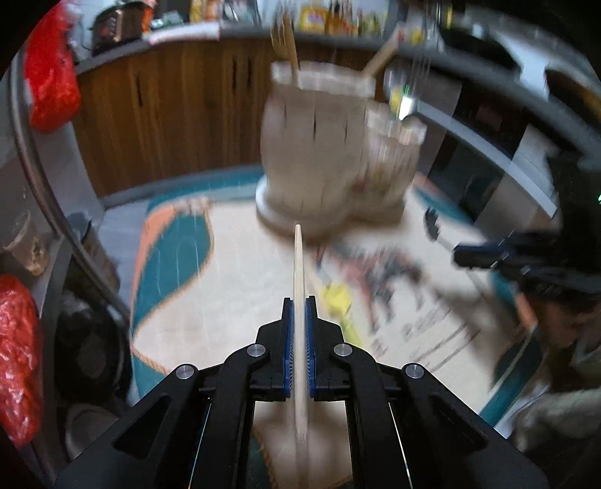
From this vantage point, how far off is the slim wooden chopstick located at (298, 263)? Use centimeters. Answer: ~14.5 centimeters
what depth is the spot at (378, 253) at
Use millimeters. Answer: ~234 millimeters
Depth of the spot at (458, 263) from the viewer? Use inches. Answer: ~6.7 inches
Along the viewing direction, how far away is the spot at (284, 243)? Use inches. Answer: ~8.9 inches
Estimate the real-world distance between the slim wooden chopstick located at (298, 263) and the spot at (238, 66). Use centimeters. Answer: ~95.4 centimeters
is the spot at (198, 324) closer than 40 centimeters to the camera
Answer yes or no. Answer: Yes
